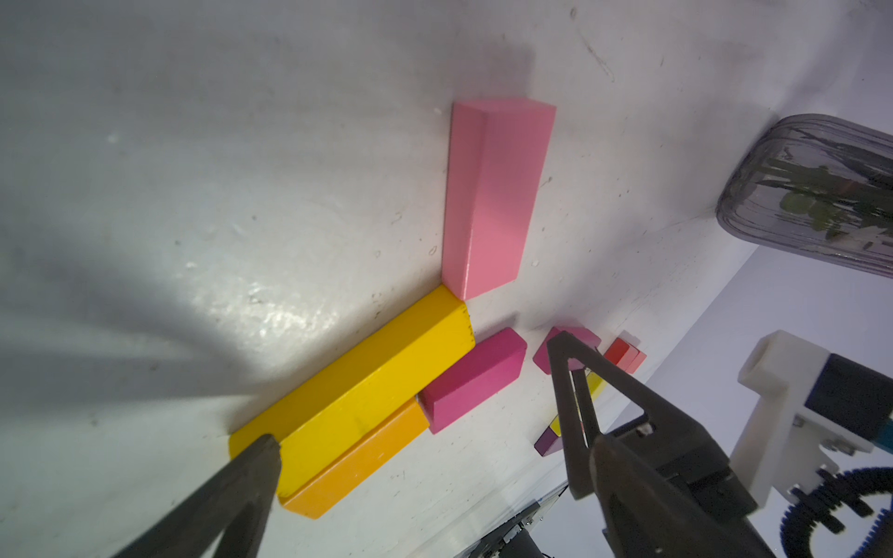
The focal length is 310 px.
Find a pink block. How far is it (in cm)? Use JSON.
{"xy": [500, 132], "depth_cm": 8.3}
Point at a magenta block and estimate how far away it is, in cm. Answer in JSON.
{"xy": [541, 359], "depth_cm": 21.1}
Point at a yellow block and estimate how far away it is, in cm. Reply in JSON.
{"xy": [321, 419], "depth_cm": 10.3}
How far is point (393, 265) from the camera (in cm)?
10.6
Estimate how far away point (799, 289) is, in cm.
58.3
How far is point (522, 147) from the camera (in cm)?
9.0
